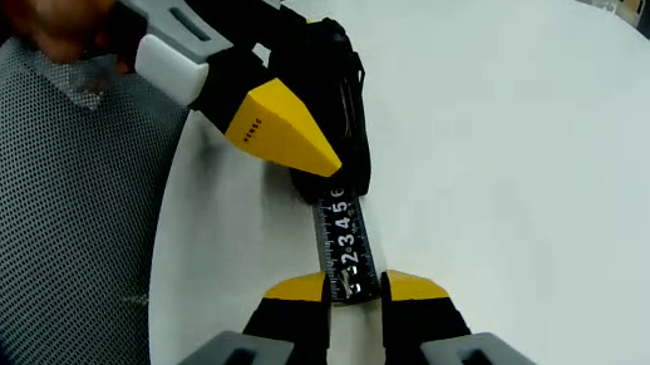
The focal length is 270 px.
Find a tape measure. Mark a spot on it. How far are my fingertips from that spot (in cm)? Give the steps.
Where the fingertips would meet: pixel (366, 269), depth ≈ 12.5 cm
Tape measure: pixel (346, 257), depth ≈ 12.1 cm
Forward = object depth − fingertip depth = 12.1 − 12.5 = -0.4 cm
Right of the fingertips ≈ -1.0 cm
Down from the fingertips ≈ -0.9 cm
Straight-line distance = √(forward² + right² + down²) = √((-0.4)² + (-1.0)² + (-0.9)²) = 1.4 cm
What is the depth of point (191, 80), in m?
0.081
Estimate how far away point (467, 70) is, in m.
0.242
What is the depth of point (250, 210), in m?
0.159
